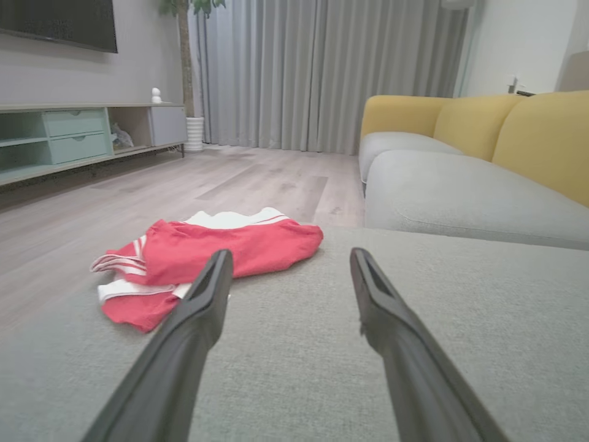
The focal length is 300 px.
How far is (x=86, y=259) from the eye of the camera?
1.083 metres

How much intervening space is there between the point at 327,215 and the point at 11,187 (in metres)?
1.948

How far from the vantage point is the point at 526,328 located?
10.35 inches

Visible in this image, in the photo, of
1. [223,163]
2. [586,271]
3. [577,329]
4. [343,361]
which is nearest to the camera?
[343,361]

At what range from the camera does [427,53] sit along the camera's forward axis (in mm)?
3259

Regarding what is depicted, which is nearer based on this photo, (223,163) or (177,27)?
(223,163)

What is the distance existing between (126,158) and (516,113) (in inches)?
117.76

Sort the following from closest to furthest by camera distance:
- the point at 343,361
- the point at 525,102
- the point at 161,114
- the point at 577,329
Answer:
1. the point at 343,361
2. the point at 577,329
3. the point at 525,102
4. the point at 161,114

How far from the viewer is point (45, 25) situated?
175.9cm

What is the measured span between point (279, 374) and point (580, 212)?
0.918m

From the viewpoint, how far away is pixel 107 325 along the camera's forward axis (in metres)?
0.262

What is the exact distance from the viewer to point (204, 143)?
3.992m

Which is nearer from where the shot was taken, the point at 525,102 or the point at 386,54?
the point at 525,102

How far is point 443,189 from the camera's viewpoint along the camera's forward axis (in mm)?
818

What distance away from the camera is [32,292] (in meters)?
0.883

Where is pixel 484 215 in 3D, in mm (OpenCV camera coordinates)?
(424, -11, 669)

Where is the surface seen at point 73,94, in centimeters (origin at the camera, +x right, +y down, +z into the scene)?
(-158.4, -90.9, 211.9)

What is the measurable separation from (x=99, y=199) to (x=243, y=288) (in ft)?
5.879

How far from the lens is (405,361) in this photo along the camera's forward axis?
68mm

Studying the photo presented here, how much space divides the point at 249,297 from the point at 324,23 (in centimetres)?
379.3

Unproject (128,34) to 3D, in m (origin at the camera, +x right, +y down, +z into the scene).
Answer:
(-1.417, -1.601, 2.551)

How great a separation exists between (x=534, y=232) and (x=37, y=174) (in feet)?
6.975

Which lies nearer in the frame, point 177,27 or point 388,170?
point 388,170
